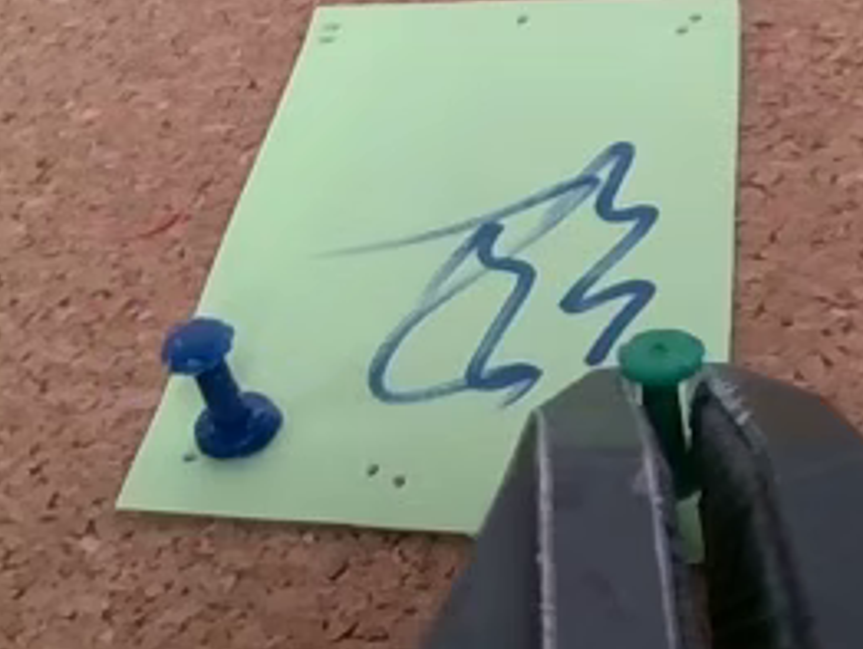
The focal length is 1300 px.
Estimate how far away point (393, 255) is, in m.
0.134
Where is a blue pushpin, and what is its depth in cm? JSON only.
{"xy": [225, 393], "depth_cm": 11.7}
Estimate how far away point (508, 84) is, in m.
0.149
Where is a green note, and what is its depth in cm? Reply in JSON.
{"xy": [452, 271], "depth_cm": 13.2}
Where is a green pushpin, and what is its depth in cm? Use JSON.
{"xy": [660, 360], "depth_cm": 10.7}
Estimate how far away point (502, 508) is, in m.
0.084
